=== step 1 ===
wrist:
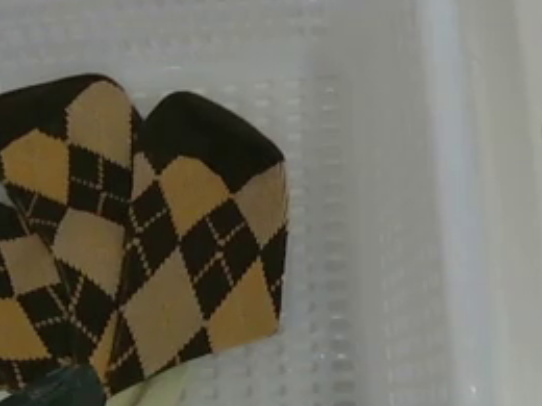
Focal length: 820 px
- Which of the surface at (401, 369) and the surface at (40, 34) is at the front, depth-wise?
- The surface at (401, 369), it seems.
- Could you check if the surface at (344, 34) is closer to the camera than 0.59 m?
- yep
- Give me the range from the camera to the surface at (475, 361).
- 0.280 m or so.
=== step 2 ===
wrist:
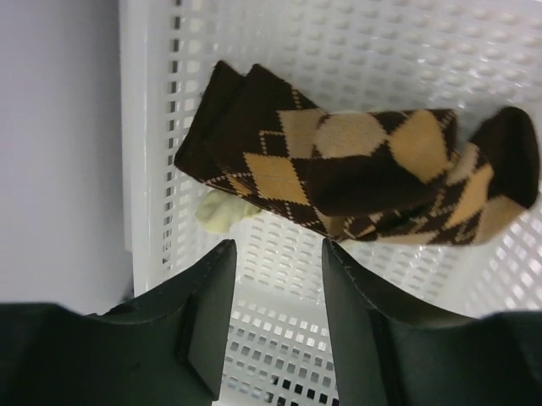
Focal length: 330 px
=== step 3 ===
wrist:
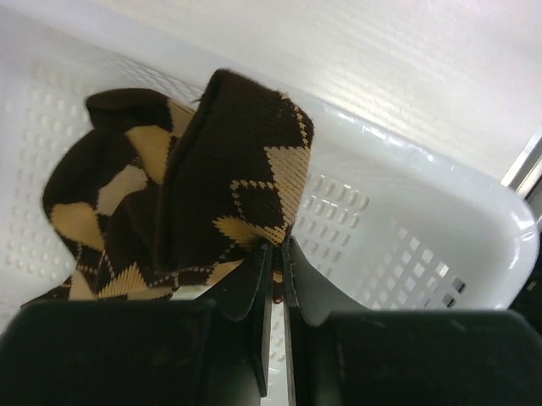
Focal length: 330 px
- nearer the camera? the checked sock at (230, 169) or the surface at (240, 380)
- I'd say the surface at (240, 380).
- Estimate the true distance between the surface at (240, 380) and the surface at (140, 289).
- Roughly 0.172 m in a straight line.
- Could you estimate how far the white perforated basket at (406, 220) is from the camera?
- It's 0.259 m away.
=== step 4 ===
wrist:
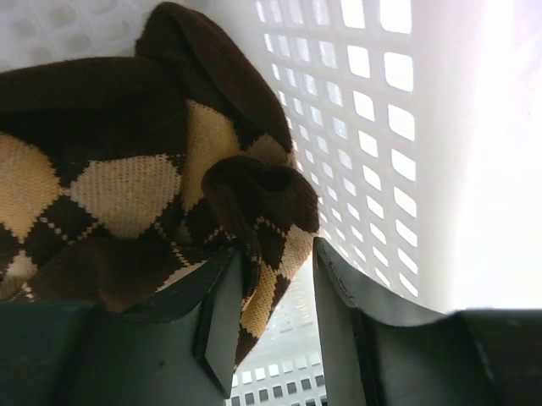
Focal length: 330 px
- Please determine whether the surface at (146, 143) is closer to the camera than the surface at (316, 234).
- yep
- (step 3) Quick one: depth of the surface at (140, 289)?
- 0.213 m from the camera.
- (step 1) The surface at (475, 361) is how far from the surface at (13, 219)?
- 0.235 m
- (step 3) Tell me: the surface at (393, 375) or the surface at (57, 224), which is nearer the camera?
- The closer one is the surface at (393, 375).
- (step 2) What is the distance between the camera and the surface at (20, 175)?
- I'd say 0.234 m.
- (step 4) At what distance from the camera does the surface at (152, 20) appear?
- It's roughly 0.125 m from the lens.
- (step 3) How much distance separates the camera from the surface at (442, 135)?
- Estimated at 0.241 m.
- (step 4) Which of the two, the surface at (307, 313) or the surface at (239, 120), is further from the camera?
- It's the surface at (307, 313).
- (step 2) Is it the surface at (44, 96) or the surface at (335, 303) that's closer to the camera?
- the surface at (335, 303)
